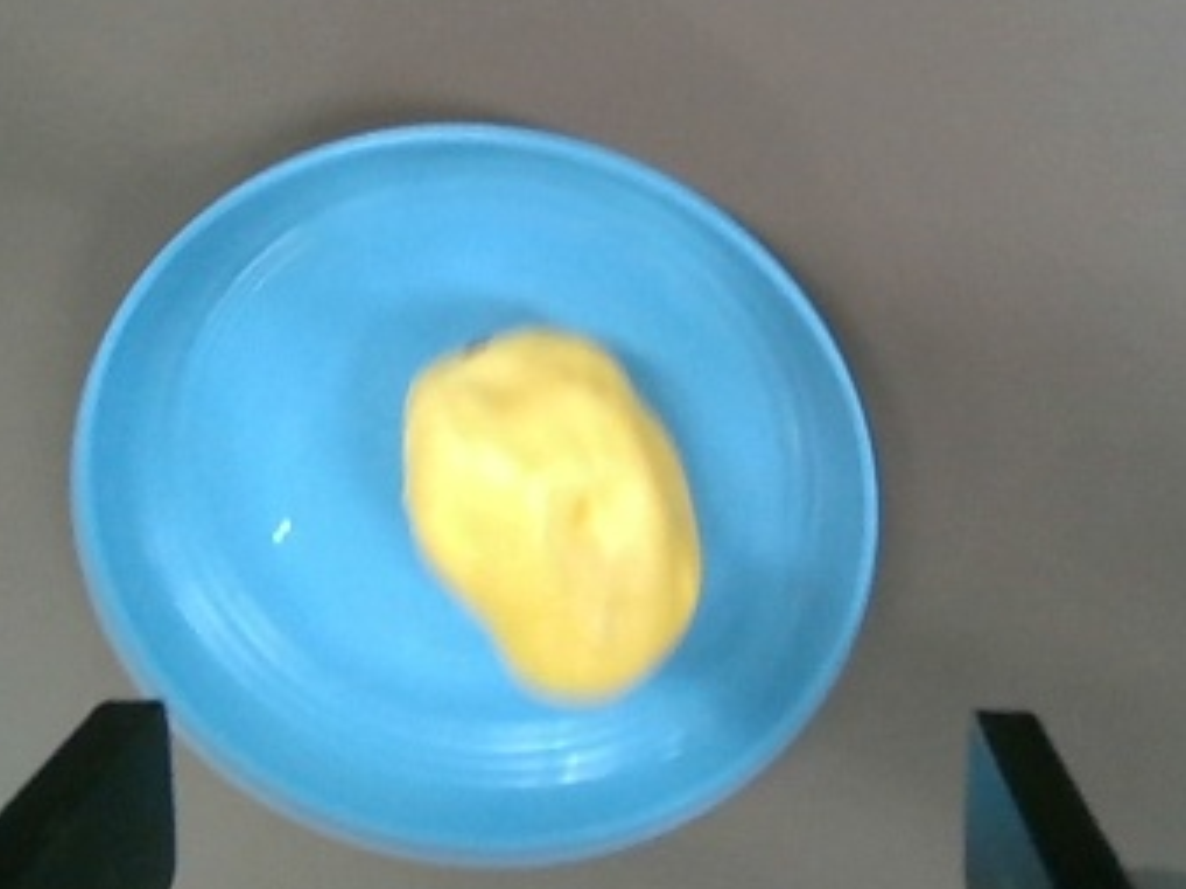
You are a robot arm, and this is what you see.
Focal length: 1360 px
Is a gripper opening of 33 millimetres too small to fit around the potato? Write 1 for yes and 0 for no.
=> 1
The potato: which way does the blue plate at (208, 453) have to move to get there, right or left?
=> right
